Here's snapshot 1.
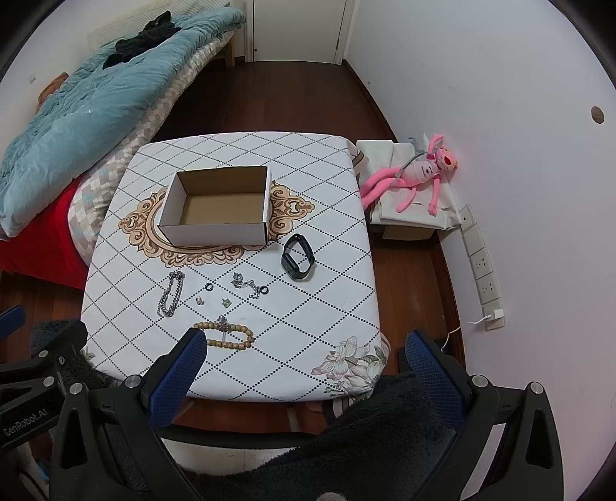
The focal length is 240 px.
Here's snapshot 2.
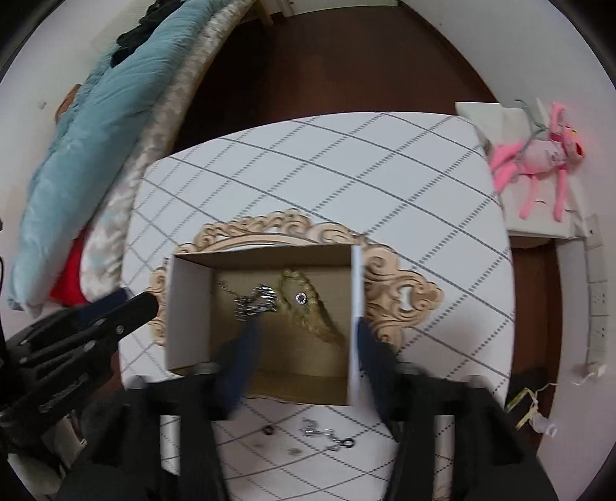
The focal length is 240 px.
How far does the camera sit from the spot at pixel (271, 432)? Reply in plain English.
The spot at pixel (271, 432) appears at a camera distance of 21.7 centimetres.
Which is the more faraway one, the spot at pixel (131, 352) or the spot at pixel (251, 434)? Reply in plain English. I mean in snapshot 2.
Seen from the camera, of the spot at pixel (131, 352) and the spot at pixel (251, 434) the further one is the spot at pixel (131, 352).
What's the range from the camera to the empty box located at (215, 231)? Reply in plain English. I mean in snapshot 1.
The estimated depth of the empty box located at (215, 231) from the camera is 34.2 centimetres.
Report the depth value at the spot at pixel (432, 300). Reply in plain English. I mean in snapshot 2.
The z-distance from the camera to the spot at pixel (432, 300) is 20.5 centimetres.
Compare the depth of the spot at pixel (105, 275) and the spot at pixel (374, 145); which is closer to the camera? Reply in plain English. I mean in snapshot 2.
Looking at the spot at pixel (105, 275) and the spot at pixel (374, 145), what sits nearer the lens is the spot at pixel (374, 145).
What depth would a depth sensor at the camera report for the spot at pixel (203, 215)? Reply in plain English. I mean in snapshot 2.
The camera's distance to the spot at pixel (203, 215) comes out to 29.0 centimetres.
